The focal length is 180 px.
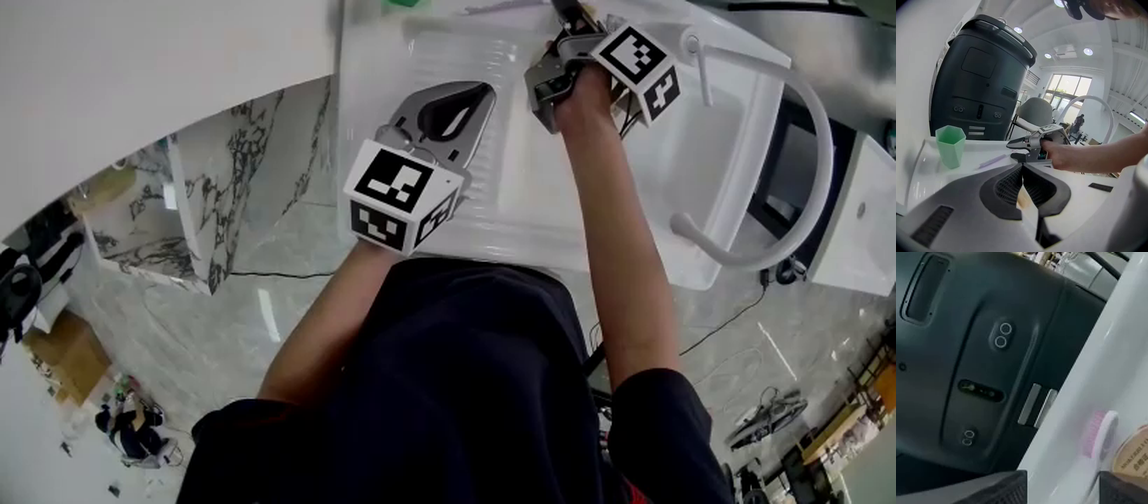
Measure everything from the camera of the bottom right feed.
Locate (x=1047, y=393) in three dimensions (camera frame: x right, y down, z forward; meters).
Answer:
(0.051, 0.032, 0.365)

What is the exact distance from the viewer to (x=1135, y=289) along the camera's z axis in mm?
86

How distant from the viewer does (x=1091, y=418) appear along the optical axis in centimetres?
10.6

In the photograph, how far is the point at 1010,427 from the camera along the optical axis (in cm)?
38.2

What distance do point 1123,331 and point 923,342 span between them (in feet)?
1.05

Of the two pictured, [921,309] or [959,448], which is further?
[959,448]

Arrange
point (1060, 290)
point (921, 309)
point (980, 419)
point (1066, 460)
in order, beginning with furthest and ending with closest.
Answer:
point (980, 419) > point (1060, 290) > point (921, 309) > point (1066, 460)

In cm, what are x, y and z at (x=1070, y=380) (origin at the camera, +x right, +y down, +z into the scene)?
(3.3, 0.2, 11.9)

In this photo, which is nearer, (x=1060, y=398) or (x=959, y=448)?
(x=1060, y=398)

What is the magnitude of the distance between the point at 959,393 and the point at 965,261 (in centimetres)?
23.9

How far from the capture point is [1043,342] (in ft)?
1.10

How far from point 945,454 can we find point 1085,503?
39.1 centimetres

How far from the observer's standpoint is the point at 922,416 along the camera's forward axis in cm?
35.4

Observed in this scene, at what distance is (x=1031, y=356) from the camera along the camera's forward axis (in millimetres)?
341

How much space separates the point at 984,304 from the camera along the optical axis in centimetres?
30.6

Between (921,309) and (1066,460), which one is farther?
(921,309)

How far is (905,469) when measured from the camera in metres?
0.56

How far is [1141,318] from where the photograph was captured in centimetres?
8.6

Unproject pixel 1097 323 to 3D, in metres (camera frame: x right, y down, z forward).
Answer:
(0.048, -0.036, 0.106)

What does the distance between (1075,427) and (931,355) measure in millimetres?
292

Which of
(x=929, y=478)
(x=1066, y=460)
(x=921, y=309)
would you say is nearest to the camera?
(x=1066, y=460)

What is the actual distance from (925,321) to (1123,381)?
32.3 centimetres

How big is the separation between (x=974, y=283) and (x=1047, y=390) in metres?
0.24
